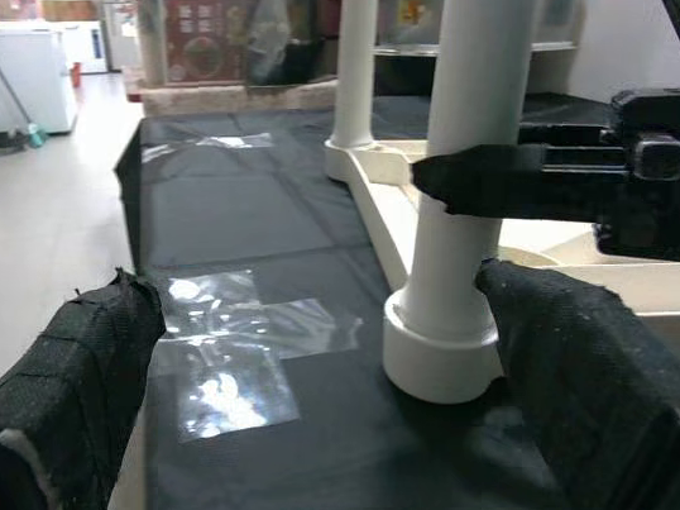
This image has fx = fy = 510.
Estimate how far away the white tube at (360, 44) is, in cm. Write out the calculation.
Physical size ≈ 3.5 cm
Endpoints: (339, 43), (373, 46)
Size in pixels = sqrt((373 - 339)^2 + (46 - 43)^2) = 34 px
Distance = focal length * physical size / size in pixels = 510 * 3.5 / 34 = 52.5 cm
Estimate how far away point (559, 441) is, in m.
0.078
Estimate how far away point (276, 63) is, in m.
1.161
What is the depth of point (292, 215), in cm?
45.6
